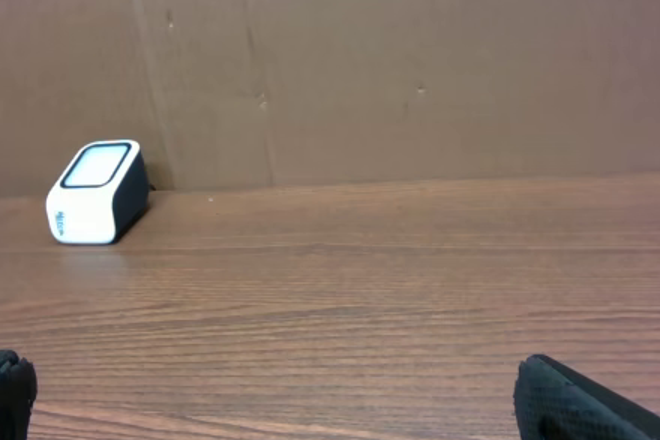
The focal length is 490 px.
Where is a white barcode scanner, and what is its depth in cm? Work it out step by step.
Position in the image: (96, 201)
Opposite edges: (50, 192), (147, 192)
Size in pixels = 147 - 50 = 97 px
Physical size ≈ 11.5 cm
Depth = focal length · physical size / size in pixels = 490 · 11.5 / 97 = 58.1 cm
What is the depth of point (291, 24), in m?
0.57
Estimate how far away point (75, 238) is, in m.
0.58
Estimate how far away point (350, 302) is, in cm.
41.4
